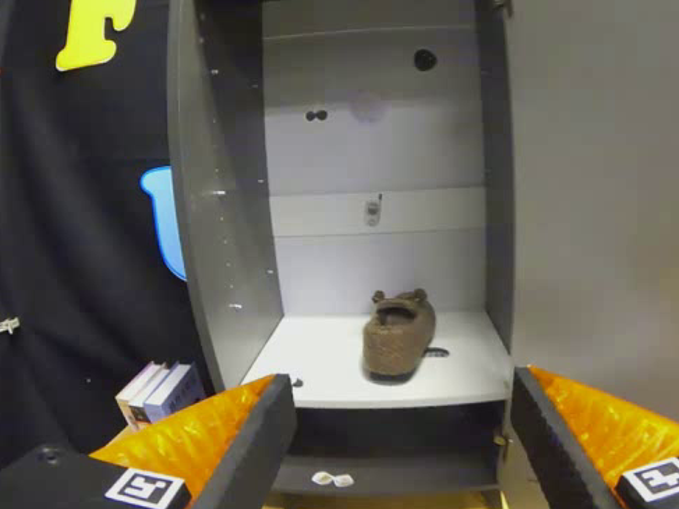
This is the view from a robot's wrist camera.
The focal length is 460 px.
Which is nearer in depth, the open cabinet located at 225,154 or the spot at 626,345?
The spot at 626,345.
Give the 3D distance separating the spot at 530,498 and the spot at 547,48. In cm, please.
50.3 cm.
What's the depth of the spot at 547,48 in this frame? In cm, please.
27.2 cm.
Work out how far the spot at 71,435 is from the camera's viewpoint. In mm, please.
945 mm.
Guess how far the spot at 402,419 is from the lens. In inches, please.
28.2 in.
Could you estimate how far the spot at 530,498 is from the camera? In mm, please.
401 mm.
